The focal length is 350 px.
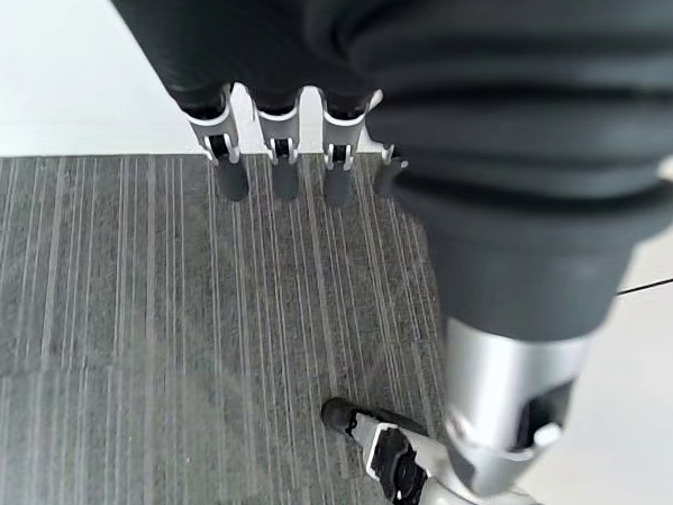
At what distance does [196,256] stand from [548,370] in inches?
26.02

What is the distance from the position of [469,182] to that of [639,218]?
0.071 feet

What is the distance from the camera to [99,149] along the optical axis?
71.0 cm

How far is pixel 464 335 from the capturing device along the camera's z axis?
0.274ft

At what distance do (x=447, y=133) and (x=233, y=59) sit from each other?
4.7 cm

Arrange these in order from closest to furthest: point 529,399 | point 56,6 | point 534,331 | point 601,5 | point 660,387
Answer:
point 601,5 < point 534,331 < point 529,399 < point 660,387 < point 56,6

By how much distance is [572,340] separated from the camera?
61 millimetres

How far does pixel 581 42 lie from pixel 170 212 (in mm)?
732

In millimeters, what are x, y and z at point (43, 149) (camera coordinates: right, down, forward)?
(-570, -200, 689)

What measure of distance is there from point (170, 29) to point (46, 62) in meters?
0.629

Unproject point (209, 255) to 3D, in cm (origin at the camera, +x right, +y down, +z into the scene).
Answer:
(-24.3, 0.6, 66.7)

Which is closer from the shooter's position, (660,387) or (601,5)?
(601,5)

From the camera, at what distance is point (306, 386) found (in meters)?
0.621

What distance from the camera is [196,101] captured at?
0.374ft

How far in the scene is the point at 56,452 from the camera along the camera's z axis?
52.4cm

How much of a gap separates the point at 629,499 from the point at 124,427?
68.9 centimetres

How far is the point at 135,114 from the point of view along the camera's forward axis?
63.7 cm

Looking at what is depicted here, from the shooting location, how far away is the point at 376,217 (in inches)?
29.90

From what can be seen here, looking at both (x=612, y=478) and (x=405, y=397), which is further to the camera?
(x=405, y=397)

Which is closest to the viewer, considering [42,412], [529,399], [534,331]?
[534,331]

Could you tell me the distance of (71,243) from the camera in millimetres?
628

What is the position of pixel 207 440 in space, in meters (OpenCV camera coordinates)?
(-0.213, 0.309, 0.566)

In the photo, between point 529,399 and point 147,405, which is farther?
point 147,405
